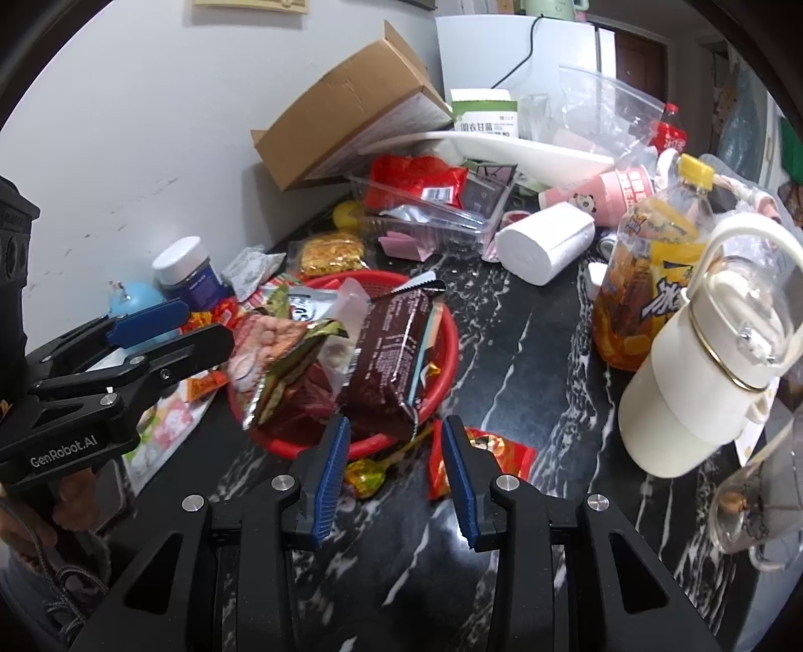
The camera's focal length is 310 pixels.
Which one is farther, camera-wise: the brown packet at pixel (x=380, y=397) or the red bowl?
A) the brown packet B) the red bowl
B) the red bowl

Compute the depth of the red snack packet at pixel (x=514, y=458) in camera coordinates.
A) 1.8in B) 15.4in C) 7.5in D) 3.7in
C) 7.5in

